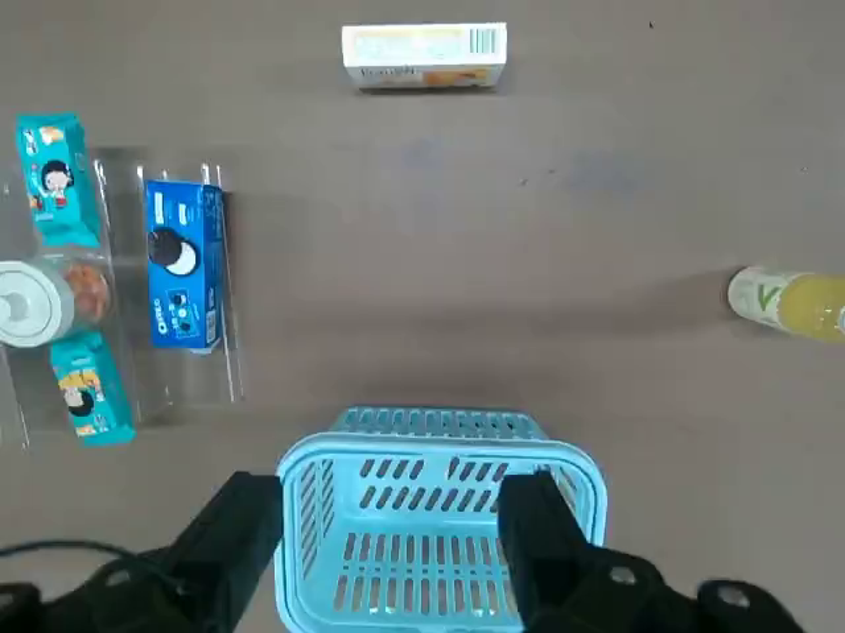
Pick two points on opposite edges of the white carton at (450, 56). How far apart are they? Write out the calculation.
Real size ≈ 15.8 cm
Opposite edges: (343, 60), (508, 54)
Size in pixels = sqrt((508 - 343)^2 + (60 - 54)^2) = 165 px
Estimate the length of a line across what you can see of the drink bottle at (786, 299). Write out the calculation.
Real size ≈ 6.3 cm
Opposite edges: (783, 331), (789, 272)
Size in pixels = sqrt((789 - 783)^2 + (331 - 272)^2) = 59 px
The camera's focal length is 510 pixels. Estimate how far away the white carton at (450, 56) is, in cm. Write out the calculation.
Depth = focal length * real size / size in pixels = 510 * 15.8 / 165 = 48.8 cm
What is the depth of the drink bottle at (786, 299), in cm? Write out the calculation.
Depth = focal length * real size / size in pixels = 510 * 6.3 / 59 = 54.5 cm
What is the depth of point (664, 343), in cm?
63.6
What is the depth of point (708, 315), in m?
0.628
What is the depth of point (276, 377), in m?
0.647
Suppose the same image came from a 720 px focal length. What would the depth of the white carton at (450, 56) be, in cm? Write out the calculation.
Depth = focal length * real size / size in pixels = 720 * 15.8 / 165 = 68.9 cm
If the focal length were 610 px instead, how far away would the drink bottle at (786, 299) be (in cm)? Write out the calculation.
Depth = focal length * real size / size in pixels = 610 * 6.3 / 59 = 65.1 cm
